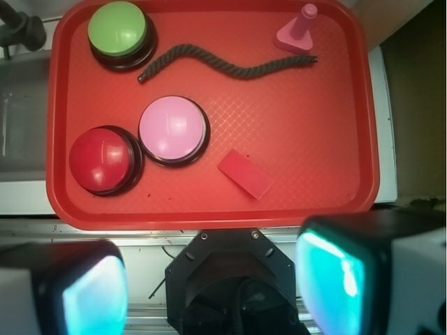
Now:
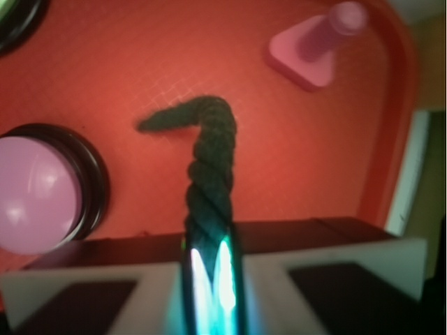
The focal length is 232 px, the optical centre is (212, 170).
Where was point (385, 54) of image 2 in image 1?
[341, 27]
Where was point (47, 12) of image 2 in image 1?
[158, 42]
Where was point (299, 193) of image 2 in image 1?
[315, 112]
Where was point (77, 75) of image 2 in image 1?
[181, 71]
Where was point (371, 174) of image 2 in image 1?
[354, 92]
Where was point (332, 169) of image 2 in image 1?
[330, 94]
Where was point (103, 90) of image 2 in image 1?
[196, 76]
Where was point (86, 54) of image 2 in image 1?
[184, 60]
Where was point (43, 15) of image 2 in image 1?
[156, 44]
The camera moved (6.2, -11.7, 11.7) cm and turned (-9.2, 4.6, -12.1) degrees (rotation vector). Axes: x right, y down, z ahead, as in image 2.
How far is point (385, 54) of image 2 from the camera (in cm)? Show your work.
Same point in image 1: (341, 27)
Lens distortion: too large to triangulate
Estimated depth ≈ 17.2 cm
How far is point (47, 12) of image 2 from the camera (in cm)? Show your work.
Same point in image 1: (158, 42)
Lens distortion: too large to triangulate
Estimated depth ≈ 14.2 cm
